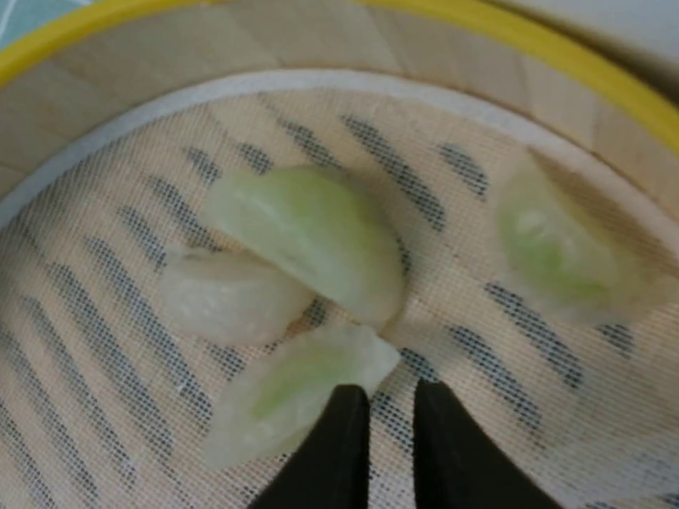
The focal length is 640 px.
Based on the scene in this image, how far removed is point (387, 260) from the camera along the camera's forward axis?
6.93 inches

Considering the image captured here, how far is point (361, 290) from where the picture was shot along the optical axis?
174 millimetres

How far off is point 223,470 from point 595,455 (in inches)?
4.03

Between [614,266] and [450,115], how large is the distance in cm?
6.1

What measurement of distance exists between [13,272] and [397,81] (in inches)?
5.61

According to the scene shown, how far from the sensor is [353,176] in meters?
0.187

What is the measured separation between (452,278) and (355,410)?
80 millimetres

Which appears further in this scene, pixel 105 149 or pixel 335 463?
pixel 105 149

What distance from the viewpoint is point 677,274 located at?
0.159 metres

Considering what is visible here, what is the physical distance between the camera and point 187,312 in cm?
19.2

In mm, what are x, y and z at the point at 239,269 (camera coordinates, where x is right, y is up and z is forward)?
(-29, -4, 189)

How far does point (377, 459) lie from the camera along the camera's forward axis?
0.173 metres

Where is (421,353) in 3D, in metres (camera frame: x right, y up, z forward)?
(0.022, -0.027, 0.175)

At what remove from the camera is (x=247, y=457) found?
0.181 m

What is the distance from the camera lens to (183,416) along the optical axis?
0.634 ft

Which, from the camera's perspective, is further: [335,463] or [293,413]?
[293,413]

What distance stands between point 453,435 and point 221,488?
0.375ft

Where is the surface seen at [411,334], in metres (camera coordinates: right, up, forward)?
(0.020, -0.022, 0.177)

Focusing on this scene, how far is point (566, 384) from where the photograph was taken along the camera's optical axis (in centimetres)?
16.4
